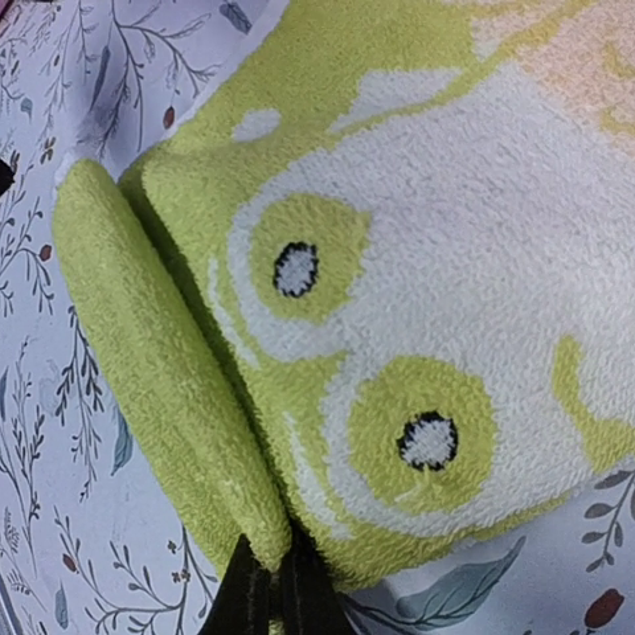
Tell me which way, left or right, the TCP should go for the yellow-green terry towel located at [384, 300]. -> right
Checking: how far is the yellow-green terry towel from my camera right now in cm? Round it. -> 7 cm
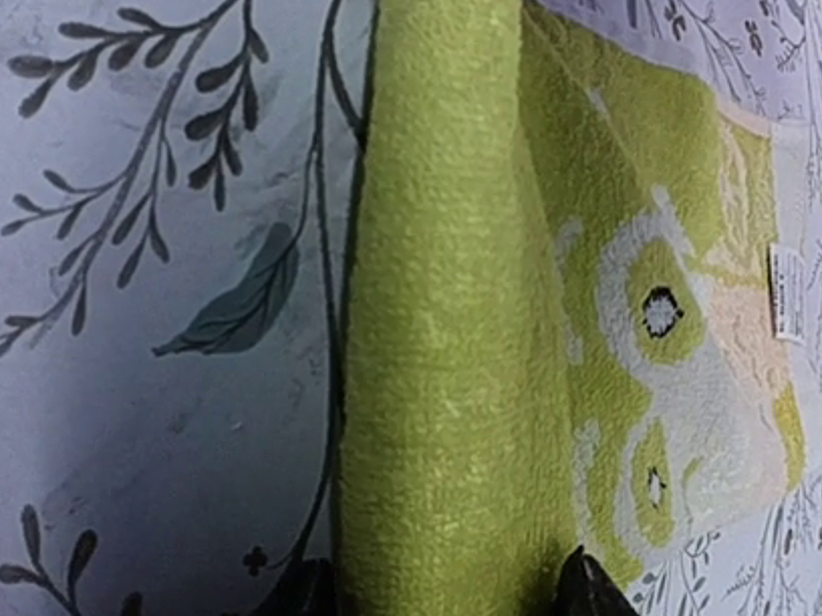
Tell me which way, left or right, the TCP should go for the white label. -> right
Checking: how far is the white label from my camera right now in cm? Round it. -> 24 cm
